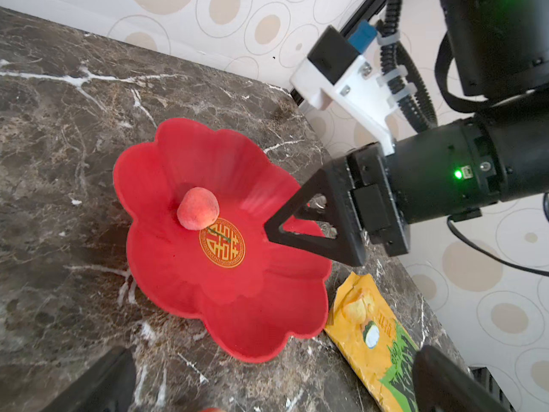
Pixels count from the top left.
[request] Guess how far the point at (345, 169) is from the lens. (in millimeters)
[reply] 178 millimetres
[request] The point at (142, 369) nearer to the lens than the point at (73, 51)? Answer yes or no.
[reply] yes
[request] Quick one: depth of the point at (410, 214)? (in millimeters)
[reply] 195 millimetres
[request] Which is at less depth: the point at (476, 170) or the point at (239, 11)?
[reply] the point at (476, 170)
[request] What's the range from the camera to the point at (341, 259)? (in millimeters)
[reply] 196 millimetres
